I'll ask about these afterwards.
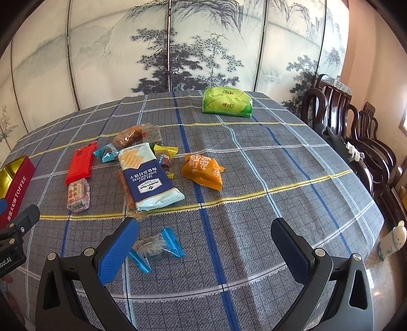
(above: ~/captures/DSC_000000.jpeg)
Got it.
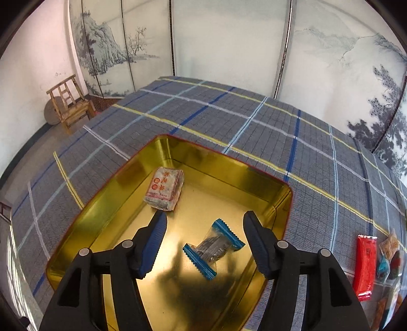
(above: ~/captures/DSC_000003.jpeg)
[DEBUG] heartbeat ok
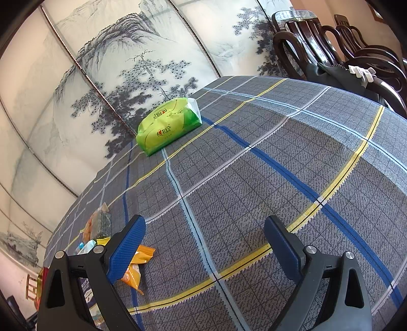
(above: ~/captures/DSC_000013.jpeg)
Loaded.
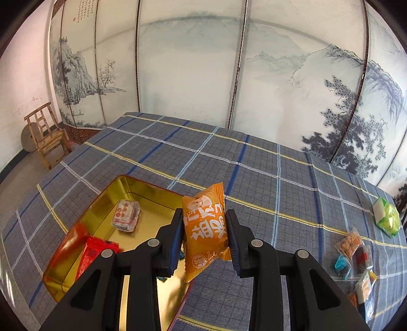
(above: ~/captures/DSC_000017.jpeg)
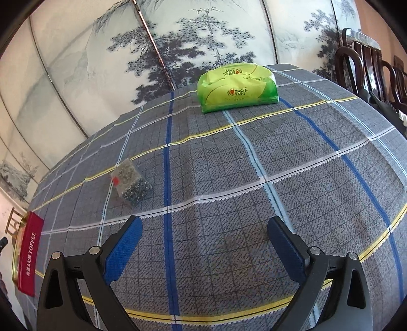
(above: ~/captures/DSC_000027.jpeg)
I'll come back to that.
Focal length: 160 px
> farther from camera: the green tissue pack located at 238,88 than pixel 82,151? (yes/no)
No
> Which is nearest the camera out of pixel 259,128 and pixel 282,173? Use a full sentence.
Of pixel 259,128 and pixel 282,173, the lower depth value goes to pixel 282,173.
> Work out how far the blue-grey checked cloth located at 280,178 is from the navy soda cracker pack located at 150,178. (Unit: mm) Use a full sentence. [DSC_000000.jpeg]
The blue-grey checked cloth located at 280,178 and the navy soda cracker pack located at 150,178 are 206 millimetres apart.
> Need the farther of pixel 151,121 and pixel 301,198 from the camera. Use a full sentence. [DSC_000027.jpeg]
Of pixel 151,121 and pixel 301,198, the more remote from the camera is pixel 151,121.
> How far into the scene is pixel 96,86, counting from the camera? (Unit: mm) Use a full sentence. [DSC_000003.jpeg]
The camera depth at pixel 96,86 is 1123 millimetres.
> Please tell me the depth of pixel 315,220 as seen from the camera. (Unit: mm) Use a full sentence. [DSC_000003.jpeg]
Pixel 315,220 has a depth from the camera of 169 millimetres.
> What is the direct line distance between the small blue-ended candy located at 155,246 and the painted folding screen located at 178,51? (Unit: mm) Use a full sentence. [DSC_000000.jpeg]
distance from the small blue-ended candy located at 155,246 to the painted folding screen located at 178,51 is roughly 731 millimetres
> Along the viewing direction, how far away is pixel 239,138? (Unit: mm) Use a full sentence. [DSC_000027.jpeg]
Pixel 239,138 has a depth from the camera of 191 millimetres.
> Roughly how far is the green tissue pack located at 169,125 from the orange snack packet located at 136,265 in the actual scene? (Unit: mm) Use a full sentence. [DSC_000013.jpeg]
From the green tissue pack located at 169,125 to the orange snack packet located at 136,265 it is 239 millimetres.
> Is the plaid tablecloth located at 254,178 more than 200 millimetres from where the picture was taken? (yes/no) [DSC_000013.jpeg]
No
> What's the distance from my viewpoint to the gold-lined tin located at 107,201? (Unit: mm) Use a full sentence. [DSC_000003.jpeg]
The gold-lined tin located at 107,201 has a depth from the camera of 150 millimetres.
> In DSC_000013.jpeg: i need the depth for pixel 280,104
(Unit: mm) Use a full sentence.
The photo places pixel 280,104 at a depth of 215 millimetres.
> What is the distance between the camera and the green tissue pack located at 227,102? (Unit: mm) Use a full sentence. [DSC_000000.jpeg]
The estimated depth of the green tissue pack located at 227,102 from the camera is 381 millimetres.
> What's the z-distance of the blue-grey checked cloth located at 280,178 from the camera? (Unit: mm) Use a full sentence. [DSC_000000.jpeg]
The depth of the blue-grey checked cloth located at 280,178 is 247 millimetres.
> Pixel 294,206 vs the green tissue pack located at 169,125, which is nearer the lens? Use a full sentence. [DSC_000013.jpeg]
Checking pixel 294,206 against the green tissue pack located at 169,125, the one with less depth is pixel 294,206.
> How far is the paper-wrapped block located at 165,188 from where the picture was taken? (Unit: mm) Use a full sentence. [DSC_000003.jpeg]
The camera sees the paper-wrapped block located at 165,188 at a depth of 171 millimetres.
